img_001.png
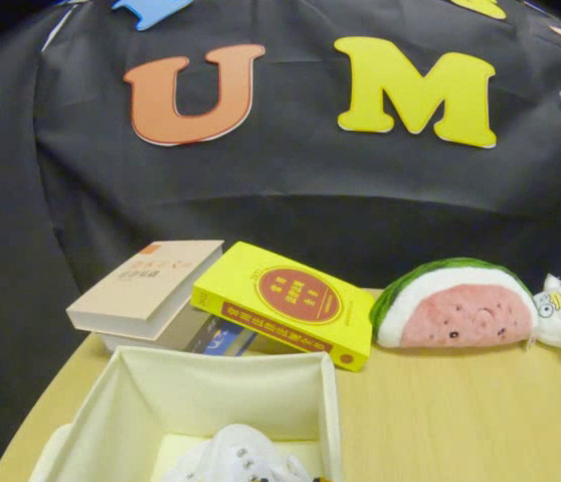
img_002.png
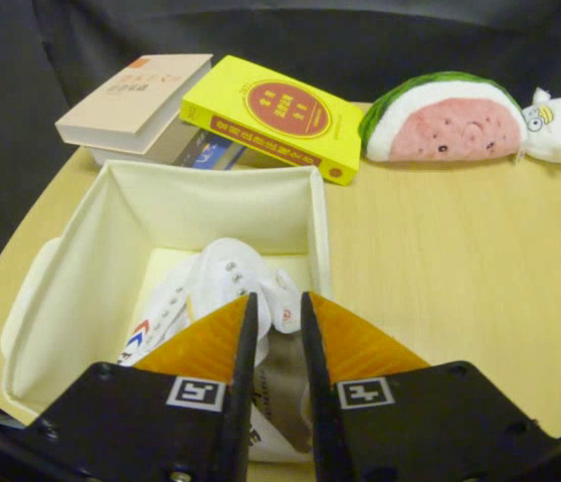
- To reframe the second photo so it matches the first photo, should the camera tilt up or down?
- Up
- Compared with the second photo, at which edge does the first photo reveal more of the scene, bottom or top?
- Top
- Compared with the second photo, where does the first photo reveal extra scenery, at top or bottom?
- Top
